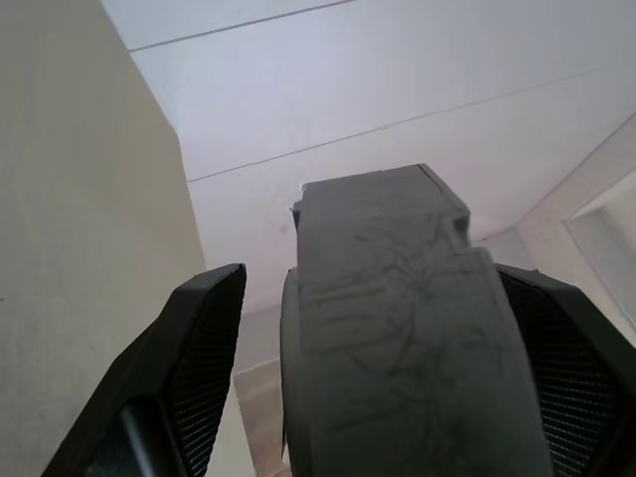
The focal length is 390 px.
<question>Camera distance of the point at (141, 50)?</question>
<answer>The camera is 0.56 m from the point at (141, 50).</answer>
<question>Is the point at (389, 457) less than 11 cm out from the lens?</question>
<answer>Yes</answer>
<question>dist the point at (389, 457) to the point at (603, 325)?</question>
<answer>That's roughly 0.04 m.</answer>
